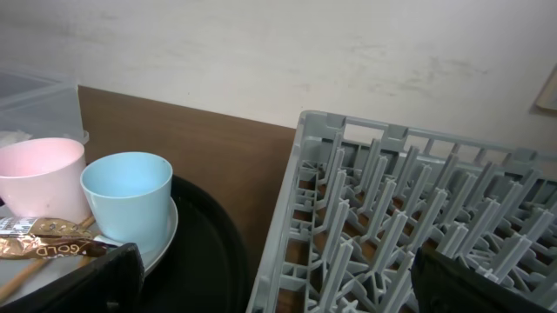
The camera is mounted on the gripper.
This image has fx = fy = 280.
Operator: Which edge should a side-to-side scan start from, left or right, if the light-blue cup near (126, 179) is meant to come after the pink cup near (41, 162)?
Robot: left
Operator: Suppose the pink cup near (41, 162) gets packed so it sits right over the light-blue cup near (126, 179). In the photo, does the pink cup near (41, 162) move right or left?
Robot: right
